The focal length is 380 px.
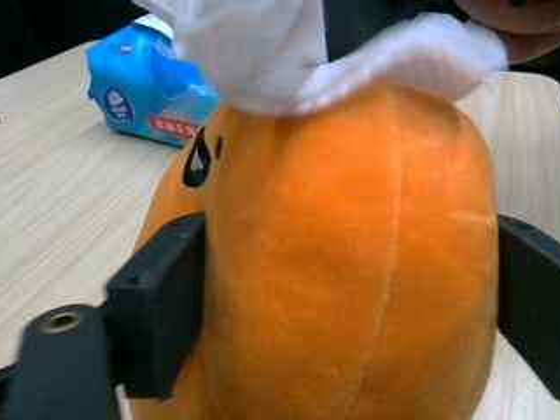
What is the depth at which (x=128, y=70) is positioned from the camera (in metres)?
0.29

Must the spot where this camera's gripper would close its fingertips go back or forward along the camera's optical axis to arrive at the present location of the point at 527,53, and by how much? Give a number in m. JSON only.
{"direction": "forward", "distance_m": 0.044}

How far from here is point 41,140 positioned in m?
0.34

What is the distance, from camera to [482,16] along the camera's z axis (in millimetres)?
151

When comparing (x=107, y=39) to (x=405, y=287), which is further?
(x=107, y=39)

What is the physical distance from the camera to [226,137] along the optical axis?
0.09 metres

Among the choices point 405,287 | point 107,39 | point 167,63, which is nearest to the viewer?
point 405,287

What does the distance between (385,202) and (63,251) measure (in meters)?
0.23

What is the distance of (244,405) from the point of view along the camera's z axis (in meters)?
0.07

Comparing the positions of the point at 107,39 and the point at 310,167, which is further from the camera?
the point at 107,39

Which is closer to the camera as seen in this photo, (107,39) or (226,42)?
(226,42)

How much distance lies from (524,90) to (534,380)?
0.30 metres

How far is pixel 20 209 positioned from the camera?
27.2 cm

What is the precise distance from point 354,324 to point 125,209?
0.23 m

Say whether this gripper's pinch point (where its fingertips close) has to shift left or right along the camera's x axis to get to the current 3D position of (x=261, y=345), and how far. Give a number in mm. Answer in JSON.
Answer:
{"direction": "left", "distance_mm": 22}

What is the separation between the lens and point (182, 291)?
0.07 meters

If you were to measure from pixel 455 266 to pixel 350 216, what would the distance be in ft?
0.07

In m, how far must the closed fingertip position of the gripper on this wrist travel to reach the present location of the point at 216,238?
0.04

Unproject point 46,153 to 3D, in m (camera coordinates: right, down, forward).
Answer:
(-0.191, -0.047, 0.327)

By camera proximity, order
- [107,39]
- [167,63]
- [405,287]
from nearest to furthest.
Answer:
[405,287]
[167,63]
[107,39]

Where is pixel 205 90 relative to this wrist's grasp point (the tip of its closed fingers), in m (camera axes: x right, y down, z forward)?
(-0.068, -0.088, 0.146)

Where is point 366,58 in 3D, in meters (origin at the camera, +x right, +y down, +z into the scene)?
(0.018, -0.031, 0.077)

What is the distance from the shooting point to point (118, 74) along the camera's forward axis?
29.3cm

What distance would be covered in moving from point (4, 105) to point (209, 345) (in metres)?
0.45

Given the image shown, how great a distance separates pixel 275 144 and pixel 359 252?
0.03 metres

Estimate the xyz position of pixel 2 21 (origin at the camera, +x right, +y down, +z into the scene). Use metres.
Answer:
(-1.004, -0.684, 1.457)

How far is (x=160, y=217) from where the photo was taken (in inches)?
4.04
